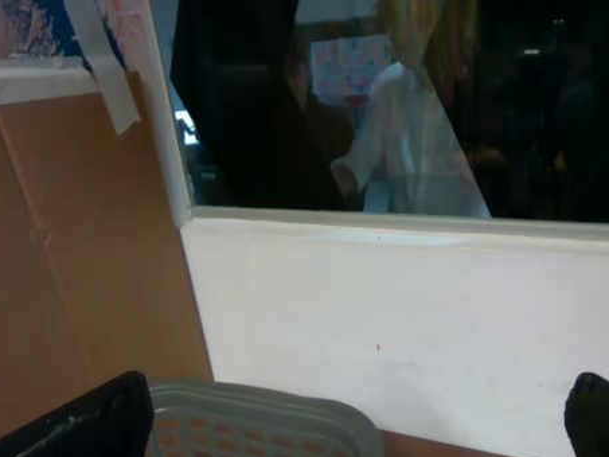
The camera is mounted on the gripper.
alignment offset from the tool axis to the grey basket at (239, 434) - 4.8 in left and 12.2 in down
fingertip approach offset of the grey basket - 9.8 in
